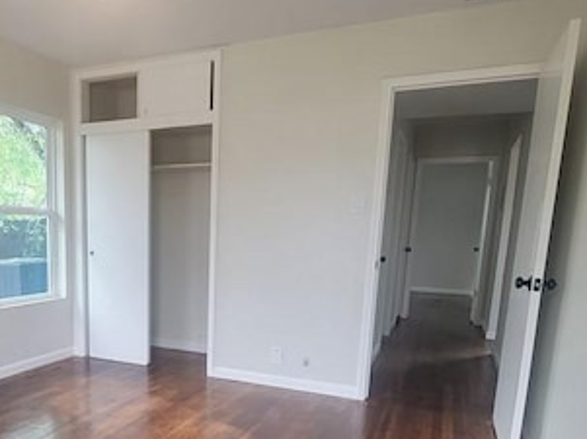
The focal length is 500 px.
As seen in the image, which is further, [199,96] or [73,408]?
[199,96]

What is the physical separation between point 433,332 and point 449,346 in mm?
674

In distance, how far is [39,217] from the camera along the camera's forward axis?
156 inches

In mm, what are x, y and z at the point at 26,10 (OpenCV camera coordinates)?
(-1680, -1278, 3129)

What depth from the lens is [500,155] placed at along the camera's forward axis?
22.9ft

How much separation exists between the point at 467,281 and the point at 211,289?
6811 millimetres

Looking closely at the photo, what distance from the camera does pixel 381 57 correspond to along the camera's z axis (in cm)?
369

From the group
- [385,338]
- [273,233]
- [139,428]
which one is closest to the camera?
[139,428]

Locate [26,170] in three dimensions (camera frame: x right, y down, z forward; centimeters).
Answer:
(-216, -40, 383)

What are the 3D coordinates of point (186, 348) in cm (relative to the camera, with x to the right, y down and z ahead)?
(-107, 128, 472)

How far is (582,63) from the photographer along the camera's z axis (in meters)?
2.99

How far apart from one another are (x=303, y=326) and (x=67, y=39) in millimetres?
2685

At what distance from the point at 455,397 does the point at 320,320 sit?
1.13 m

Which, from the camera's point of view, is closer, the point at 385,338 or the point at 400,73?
the point at 400,73

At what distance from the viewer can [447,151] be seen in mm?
7214

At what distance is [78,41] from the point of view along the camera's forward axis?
3.69 meters

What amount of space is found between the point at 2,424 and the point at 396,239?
428cm

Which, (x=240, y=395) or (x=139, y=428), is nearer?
(x=139, y=428)

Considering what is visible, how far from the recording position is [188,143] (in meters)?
4.82

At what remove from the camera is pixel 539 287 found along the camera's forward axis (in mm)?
2611

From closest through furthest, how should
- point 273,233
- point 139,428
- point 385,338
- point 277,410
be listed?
point 139,428 < point 277,410 < point 273,233 < point 385,338

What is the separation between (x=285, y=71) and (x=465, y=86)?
1.16 meters

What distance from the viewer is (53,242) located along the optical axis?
162 inches
